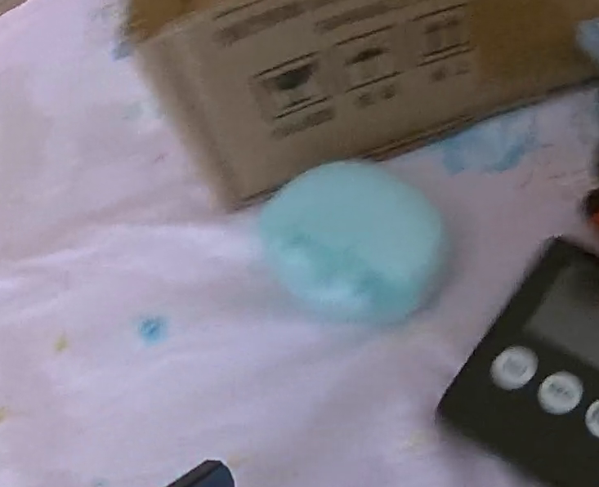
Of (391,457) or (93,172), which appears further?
(93,172)

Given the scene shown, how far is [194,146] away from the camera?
0.185 meters

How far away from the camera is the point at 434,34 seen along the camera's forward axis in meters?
0.176

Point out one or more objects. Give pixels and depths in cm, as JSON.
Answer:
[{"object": "cardboard box", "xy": [437, 44], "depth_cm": 17.9}, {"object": "worktop", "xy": [29, 363], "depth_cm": 19.8}]

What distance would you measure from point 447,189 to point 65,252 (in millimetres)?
142

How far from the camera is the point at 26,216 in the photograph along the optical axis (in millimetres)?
242

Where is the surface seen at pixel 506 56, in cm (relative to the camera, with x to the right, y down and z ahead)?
(6.6, -6.4, 18.8)

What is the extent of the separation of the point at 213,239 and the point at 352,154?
55mm

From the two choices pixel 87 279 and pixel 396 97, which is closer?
pixel 396 97

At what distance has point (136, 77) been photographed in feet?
0.925

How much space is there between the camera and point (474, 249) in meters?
0.180

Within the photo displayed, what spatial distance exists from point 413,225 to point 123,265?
105 millimetres

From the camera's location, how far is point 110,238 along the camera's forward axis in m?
0.221

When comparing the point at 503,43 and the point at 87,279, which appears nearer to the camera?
the point at 503,43

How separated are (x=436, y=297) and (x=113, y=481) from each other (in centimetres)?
11.1

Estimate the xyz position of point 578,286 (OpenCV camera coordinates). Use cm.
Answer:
(7.7, 1.1, 15.7)

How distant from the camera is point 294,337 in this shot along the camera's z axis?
7.01 inches

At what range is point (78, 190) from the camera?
0.243 m
